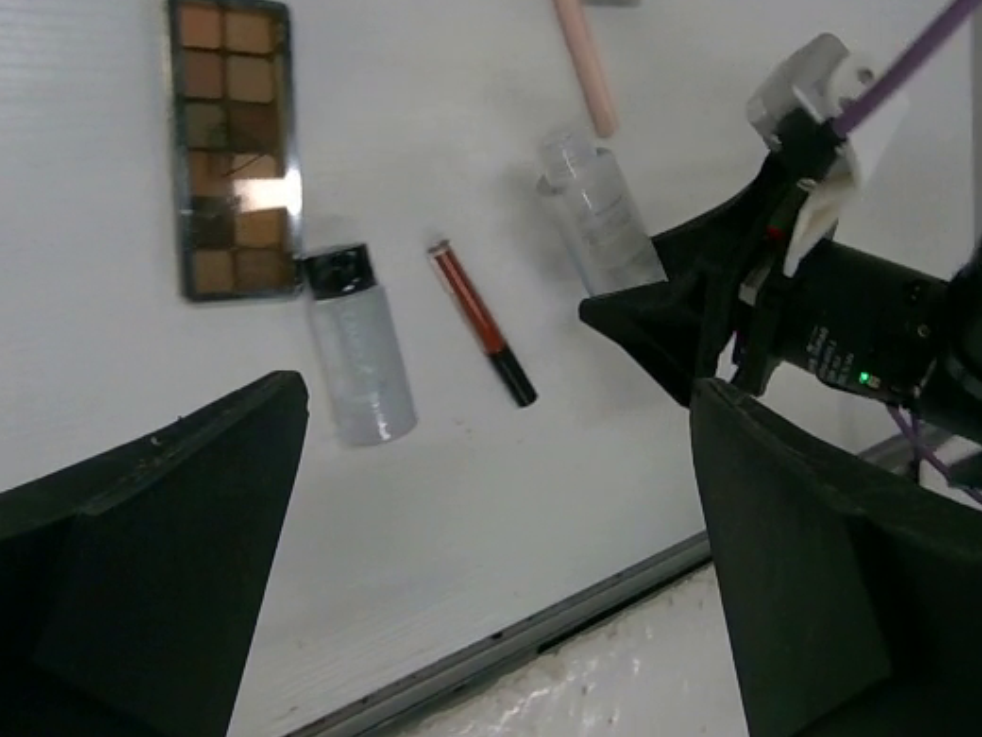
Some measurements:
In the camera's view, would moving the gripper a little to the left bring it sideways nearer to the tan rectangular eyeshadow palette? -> yes
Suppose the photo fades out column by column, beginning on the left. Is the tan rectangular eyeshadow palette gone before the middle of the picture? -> yes
